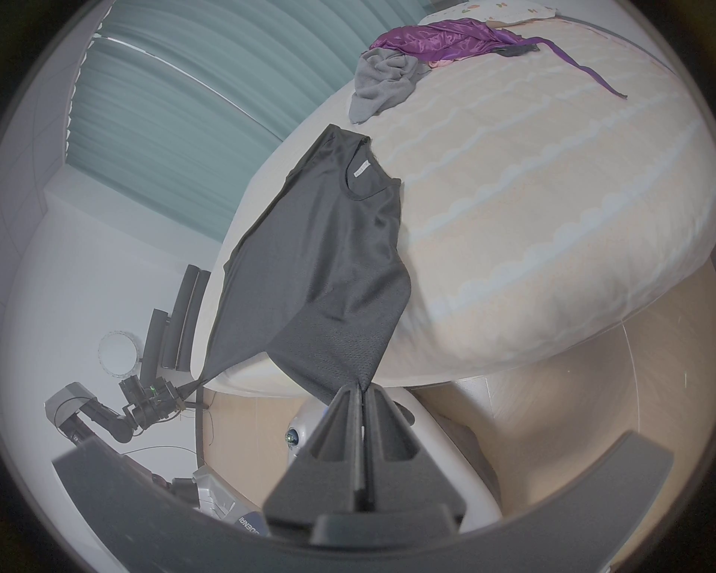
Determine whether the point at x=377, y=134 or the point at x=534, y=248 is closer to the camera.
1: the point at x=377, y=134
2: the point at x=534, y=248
2
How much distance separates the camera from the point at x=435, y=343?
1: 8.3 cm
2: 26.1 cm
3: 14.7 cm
3
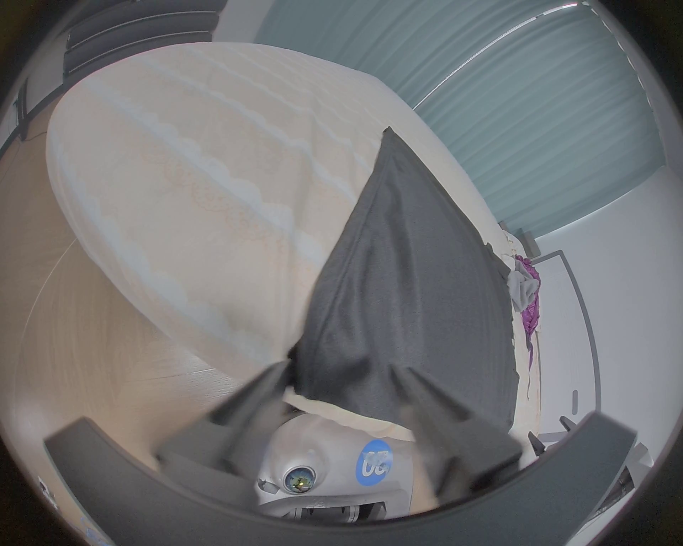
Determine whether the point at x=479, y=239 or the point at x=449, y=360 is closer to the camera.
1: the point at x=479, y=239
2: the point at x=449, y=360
2
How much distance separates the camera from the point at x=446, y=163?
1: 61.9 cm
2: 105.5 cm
1
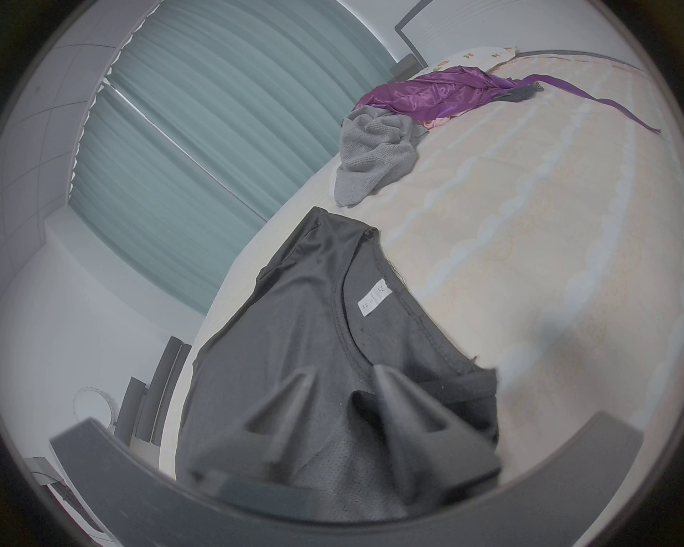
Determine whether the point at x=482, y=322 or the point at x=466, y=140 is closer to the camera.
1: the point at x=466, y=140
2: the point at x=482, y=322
2
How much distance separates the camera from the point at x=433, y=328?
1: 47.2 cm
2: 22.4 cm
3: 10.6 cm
3
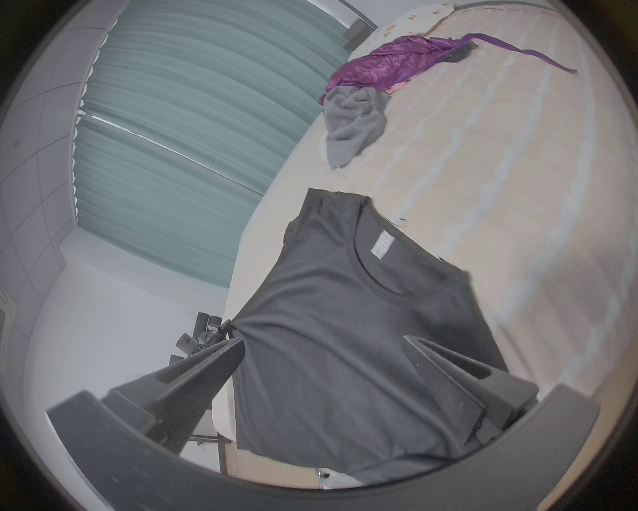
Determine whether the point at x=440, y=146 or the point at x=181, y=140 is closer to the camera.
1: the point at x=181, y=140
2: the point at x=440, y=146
2
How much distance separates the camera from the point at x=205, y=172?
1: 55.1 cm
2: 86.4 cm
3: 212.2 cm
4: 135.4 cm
4
